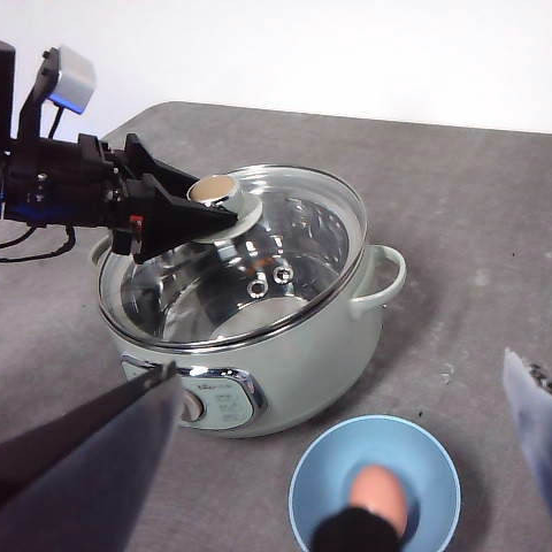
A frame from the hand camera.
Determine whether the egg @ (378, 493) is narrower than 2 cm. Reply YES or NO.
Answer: NO.
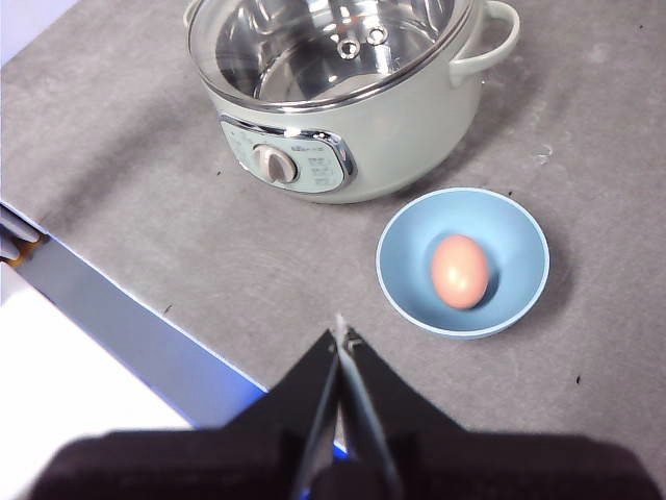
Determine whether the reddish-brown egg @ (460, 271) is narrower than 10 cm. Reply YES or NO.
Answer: YES.
